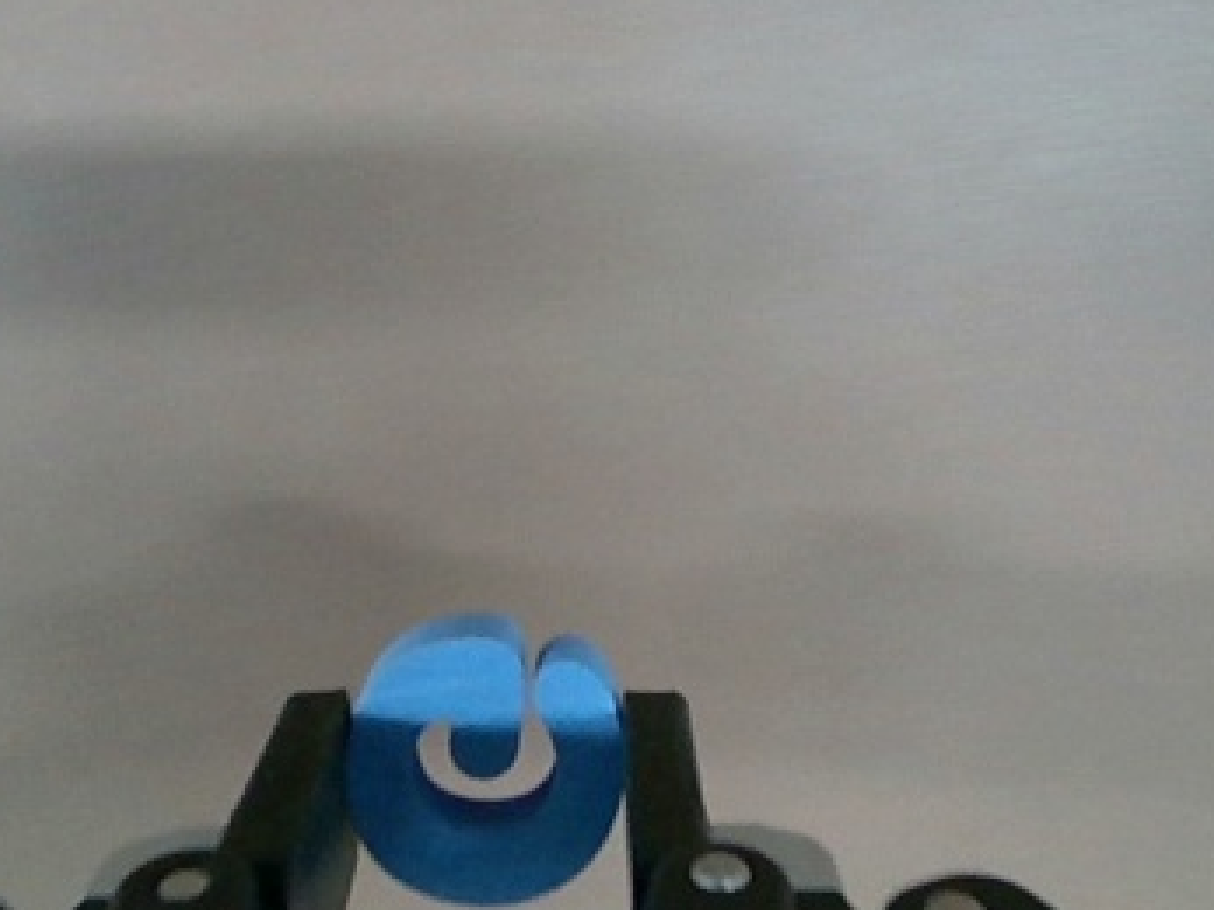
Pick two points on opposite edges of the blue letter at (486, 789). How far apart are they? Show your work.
Physical span ≈ 3.2 cm
Opposite edges: (486, 617), (486, 904)
Span in pixels = 904 − 617 = 287 px
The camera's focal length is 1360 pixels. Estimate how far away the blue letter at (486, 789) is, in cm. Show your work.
Distance from the camera = focal length × physical span ÷ span in pixels = 1360 × 3.2 ÷ 287 = 15.2 cm
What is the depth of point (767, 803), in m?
0.232
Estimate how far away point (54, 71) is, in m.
0.225
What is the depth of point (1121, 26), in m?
0.219
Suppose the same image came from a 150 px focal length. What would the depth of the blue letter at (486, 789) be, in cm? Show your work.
Distance from the camera = focal length × physical span ÷ span in pixels = 150 × 3.2 ÷ 287 = 1.7 cm
